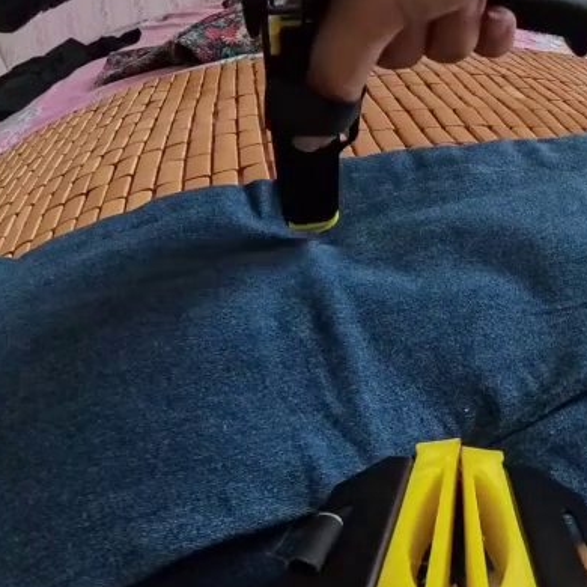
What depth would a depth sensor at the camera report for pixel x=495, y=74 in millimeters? 556 mm
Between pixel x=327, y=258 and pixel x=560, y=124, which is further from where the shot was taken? pixel x=560, y=124
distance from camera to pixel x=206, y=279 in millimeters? 242 mm
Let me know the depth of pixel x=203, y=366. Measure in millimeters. 197 mm
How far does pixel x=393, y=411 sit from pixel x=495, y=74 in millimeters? 586 mm
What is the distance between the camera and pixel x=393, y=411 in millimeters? 168 mm
